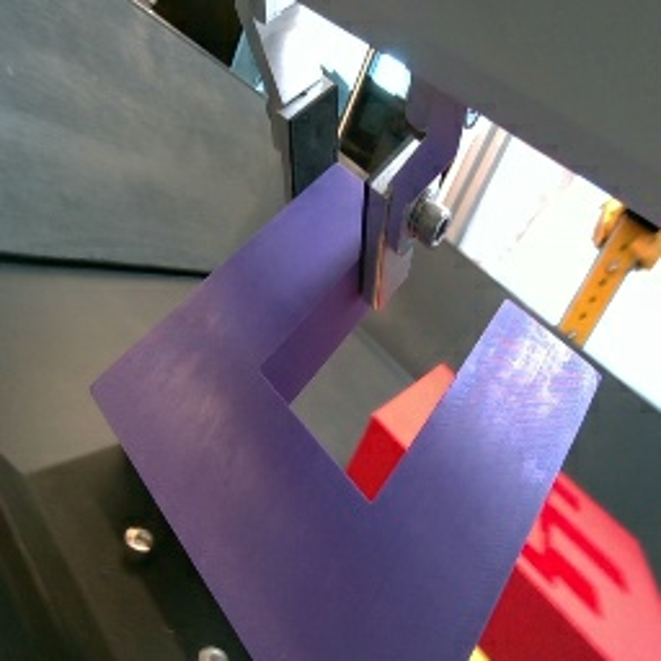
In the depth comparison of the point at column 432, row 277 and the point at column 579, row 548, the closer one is the point at column 579, row 548.
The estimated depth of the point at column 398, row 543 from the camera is 13.3 cm.
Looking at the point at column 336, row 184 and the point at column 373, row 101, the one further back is the point at column 373, row 101.
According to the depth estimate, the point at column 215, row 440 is 14.8 cm from the camera.
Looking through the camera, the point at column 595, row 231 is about 53.0 cm away.
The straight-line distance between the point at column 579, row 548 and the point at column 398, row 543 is 29.4 cm.
